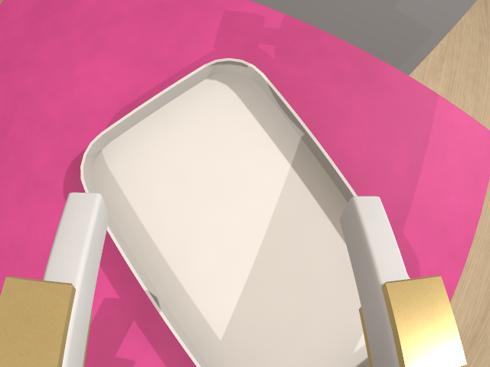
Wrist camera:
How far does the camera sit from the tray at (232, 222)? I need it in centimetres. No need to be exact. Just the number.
23
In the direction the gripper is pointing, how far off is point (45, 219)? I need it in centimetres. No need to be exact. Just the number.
7
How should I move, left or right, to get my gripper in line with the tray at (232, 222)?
right
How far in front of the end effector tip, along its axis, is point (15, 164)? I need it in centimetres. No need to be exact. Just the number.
11
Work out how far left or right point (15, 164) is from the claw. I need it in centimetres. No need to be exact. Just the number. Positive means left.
+18
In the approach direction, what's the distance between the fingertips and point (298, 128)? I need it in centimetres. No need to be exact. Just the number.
11
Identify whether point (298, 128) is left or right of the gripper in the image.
right
